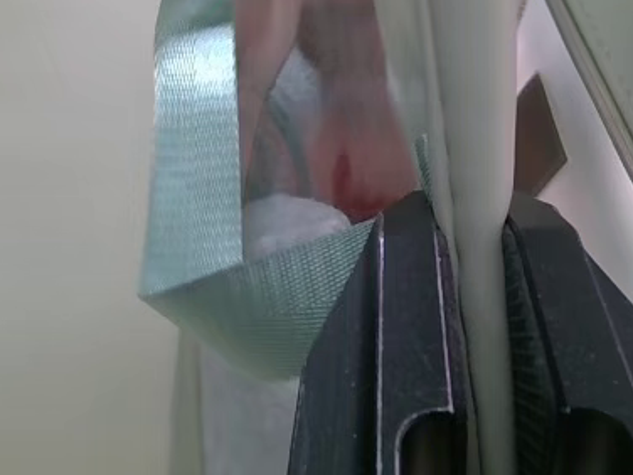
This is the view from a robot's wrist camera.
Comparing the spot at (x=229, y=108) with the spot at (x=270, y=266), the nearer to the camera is the spot at (x=270, y=266).
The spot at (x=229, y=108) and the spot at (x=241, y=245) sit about 0.035 m from each other.
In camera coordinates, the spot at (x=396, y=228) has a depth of 0.076 m.
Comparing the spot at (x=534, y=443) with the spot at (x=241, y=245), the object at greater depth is the spot at (x=241, y=245).
